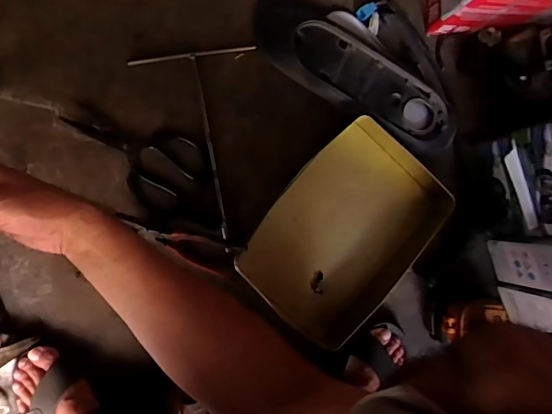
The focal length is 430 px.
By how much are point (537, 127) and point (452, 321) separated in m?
0.304

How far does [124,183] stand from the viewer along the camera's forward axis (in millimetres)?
630

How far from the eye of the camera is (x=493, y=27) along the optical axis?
28.53 inches

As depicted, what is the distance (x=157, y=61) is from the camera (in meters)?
0.644

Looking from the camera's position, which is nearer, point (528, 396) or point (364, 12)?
point (528, 396)

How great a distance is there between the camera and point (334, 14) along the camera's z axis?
704mm

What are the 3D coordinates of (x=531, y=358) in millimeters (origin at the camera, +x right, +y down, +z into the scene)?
(177, 105, 311)

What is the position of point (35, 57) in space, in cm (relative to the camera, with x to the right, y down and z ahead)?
(-34.7, -21.6, 60.9)

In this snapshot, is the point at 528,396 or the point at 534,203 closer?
the point at 528,396

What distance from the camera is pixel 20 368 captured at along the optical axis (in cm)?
58.3

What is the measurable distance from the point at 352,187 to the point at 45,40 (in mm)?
507

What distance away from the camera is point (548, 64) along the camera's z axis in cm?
68.6

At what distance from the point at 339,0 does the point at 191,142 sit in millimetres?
340

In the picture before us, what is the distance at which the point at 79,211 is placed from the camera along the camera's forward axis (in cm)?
37.0

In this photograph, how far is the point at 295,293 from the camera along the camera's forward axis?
691 mm

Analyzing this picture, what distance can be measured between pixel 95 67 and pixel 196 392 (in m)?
0.483

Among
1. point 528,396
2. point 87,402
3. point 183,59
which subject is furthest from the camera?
point 183,59

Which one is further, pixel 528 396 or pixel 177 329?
pixel 177 329

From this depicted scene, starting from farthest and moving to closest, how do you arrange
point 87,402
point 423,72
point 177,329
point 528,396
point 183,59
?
point 423,72 > point 183,59 > point 87,402 > point 177,329 > point 528,396

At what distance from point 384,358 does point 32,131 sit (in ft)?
2.068

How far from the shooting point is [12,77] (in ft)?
1.979

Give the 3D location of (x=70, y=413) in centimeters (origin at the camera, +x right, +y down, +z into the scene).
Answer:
(-27.0, 27.1, 55.8)

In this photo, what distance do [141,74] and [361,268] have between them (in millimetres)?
454
